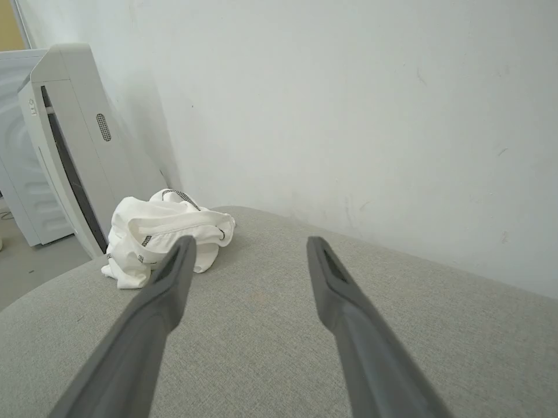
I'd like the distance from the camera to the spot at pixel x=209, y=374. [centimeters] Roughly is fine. 23cm
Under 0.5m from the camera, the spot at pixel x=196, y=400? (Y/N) Y
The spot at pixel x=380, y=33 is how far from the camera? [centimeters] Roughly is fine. 48cm
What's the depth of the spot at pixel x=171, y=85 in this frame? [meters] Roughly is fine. 0.94m
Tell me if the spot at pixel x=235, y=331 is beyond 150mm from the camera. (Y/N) Y
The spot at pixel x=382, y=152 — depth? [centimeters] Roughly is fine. 54cm
